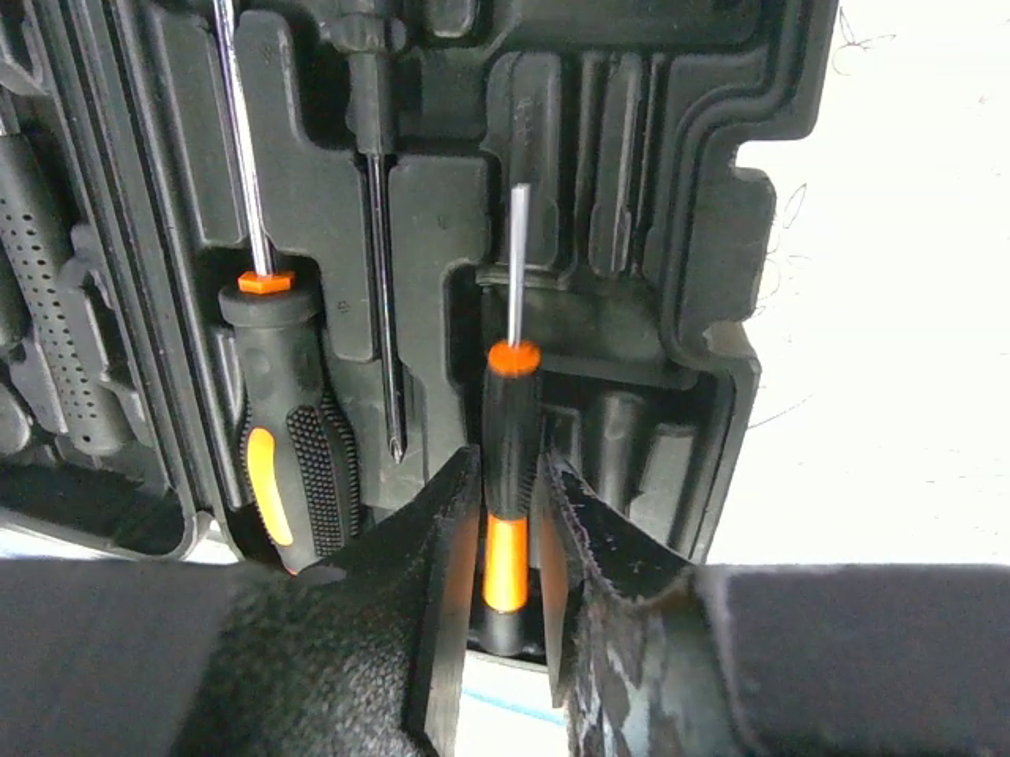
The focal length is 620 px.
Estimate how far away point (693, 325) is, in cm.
12.2
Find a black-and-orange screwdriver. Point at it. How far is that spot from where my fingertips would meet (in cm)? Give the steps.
Where the fingertips would meet: pixel (507, 462), depth ≈ 14.9 cm
Black-and-orange screwdriver: pixel (510, 429), depth ≈ 13.7 cm
Forward = object depth - fingertip depth = 13.7 - 14.9 = -1.2 cm
Right of the fingertips ≈ 0.1 cm
Down from the fingertips ≈ -0.9 cm
Straight-line distance = sqrt(forward^2 + right^2 + down^2) = sqrt((-1.2)^2 + 0.1^2 + (-0.9)^2) = 1.5 cm
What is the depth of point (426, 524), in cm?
9.5
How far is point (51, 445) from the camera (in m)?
0.242
